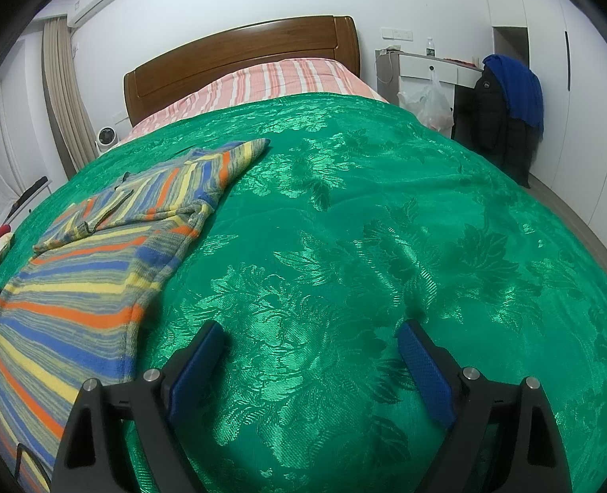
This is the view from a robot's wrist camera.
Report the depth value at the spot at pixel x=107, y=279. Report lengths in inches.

5.3 inches or so.

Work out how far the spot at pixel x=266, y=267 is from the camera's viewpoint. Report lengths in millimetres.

Roughly 134 millimetres from the viewpoint.

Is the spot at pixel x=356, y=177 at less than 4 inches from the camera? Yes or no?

no

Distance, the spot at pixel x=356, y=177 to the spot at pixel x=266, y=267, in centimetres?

My estimate is 11.6 centimetres.

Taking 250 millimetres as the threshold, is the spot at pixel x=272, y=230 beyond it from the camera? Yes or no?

no

